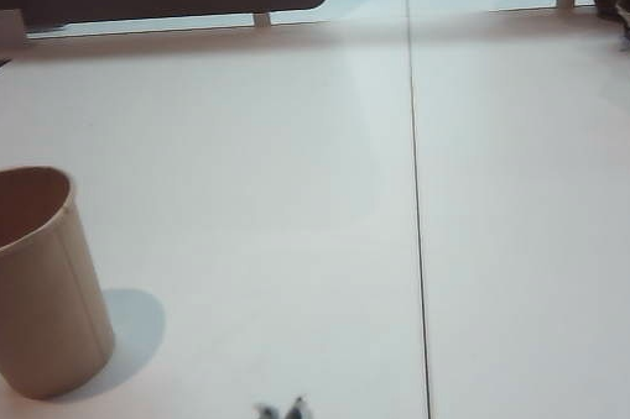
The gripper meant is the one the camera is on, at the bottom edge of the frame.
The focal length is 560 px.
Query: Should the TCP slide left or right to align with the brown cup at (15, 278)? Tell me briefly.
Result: Left.
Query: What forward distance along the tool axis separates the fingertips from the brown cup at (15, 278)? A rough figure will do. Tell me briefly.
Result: About 11 cm.
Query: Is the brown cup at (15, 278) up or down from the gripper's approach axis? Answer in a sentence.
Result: Move down.
